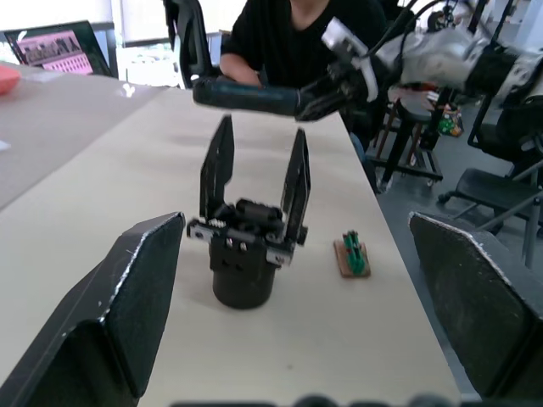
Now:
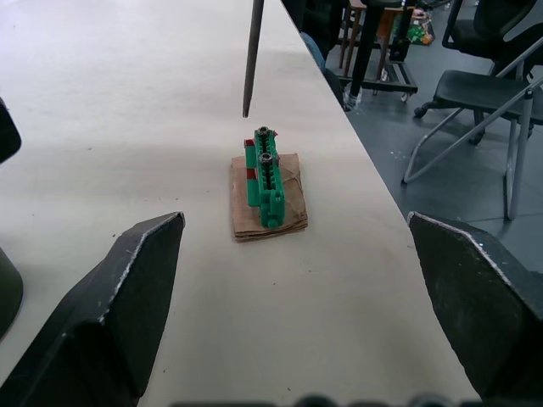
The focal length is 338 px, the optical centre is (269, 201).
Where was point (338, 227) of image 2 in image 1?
[383, 279]
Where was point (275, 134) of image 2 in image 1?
[358, 234]
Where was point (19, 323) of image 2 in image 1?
[273, 294]
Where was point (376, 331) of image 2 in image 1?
[397, 317]
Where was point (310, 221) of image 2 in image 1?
[371, 275]
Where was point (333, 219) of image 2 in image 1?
[381, 275]
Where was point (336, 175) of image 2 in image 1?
[382, 256]
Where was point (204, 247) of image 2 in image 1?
[330, 278]
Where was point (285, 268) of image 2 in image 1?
[363, 291]
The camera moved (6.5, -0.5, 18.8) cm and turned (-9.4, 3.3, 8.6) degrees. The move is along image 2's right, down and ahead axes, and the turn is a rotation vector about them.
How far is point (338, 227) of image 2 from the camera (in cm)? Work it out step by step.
In image 1: (383, 279)
Lens distortion: small
Without the rotation = (383, 279) rotated by (9.4, -3.3, -8.6) degrees = (366, 206)
Disparity in x = 366 − 338 = 28 px
Pixels from centre = 366 − 269 = 97 px
Depth = (focal length × move right − pixels from centre × move ahead) ÷ disparity = (338 × 6.5 − 97 × 18.8) ÷ 28 = (2197 − 1823.6) ÷ 28 = 373.4 ÷ 28 = 13.3 cm
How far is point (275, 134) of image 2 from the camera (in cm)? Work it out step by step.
In image 1: (358, 234)
Lens distortion: small
Without the rotation = (358, 234) rotated by (9.4, -3.3, -8.6) degrees = (337, 166)
Disparity in x = 337 − 275 = 62 px
Pixels from centre = 337 − 269 = 68 px
Depth = (focal length × move right − pixels from centre × move ahead) ÷ disparity = (338 × 6.5 − 68 × 18.8) ÷ 62 = (2197 − 1278.4) ÷ 62 = 918.6 ÷ 62 = 14.8 cm
